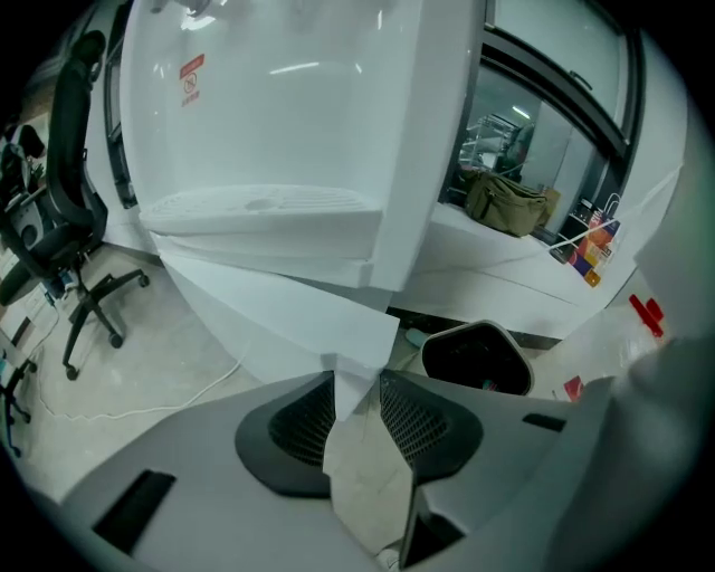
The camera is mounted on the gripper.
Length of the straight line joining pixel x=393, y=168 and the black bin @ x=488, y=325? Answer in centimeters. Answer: Approx. 45 cm.
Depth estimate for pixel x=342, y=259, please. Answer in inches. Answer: Approx. 4 in.
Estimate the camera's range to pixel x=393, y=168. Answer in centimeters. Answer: Approx. 7 cm.
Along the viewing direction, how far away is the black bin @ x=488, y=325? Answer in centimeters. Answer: Approx. 35 cm.
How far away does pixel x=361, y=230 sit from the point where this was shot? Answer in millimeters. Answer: Approx. 91 mm.
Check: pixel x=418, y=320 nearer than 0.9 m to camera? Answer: Yes.
